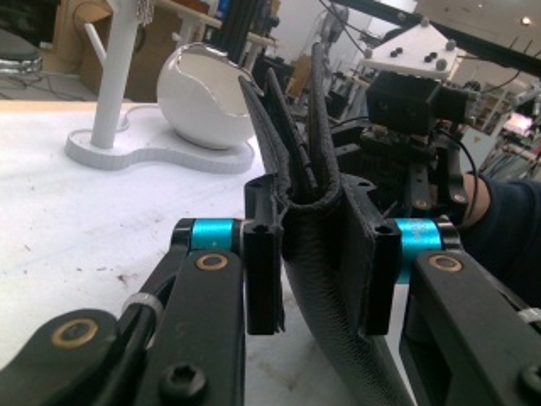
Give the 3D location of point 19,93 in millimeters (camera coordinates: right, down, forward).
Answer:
(-1399, -608, 2041)

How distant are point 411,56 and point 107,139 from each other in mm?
273

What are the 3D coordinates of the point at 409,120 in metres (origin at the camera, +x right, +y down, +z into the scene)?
(0.085, -0.050, 0.223)

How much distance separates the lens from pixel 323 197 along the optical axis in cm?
10.0

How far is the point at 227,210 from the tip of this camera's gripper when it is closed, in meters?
0.250

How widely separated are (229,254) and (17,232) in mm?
214

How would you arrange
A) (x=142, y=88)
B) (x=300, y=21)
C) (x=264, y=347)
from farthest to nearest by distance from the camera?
1. (x=300, y=21)
2. (x=142, y=88)
3. (x=264, y=347)

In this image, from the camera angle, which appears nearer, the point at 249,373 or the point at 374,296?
the point at 374,296

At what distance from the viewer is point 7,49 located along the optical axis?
0.948m

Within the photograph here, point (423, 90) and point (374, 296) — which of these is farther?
point (423, 90)

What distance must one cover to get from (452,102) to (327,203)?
157 millimetres

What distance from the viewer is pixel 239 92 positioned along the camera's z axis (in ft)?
1.602

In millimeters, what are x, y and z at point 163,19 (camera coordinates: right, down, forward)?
(-676, -1157, 2307)

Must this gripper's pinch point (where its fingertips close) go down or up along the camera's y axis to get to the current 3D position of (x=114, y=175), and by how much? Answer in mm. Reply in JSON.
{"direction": "up", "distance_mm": 33}

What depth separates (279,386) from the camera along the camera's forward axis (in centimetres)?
20.3

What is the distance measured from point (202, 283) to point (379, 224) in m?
0.041

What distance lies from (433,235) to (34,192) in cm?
28.3

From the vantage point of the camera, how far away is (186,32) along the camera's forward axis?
7.511ft

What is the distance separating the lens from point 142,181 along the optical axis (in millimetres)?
346

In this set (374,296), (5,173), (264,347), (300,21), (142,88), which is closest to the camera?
(374,296)

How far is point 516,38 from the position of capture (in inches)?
136.13

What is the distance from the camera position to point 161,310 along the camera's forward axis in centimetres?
7.0

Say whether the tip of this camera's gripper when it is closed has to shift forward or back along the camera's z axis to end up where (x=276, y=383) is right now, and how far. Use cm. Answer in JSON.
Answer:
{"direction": "forward", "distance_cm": 9.1}

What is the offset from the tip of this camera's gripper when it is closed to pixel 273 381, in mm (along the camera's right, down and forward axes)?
(-9, 93, 91)

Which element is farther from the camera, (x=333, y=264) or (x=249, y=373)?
(x=249, y=373)

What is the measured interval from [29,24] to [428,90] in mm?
2955

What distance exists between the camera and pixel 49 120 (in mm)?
384
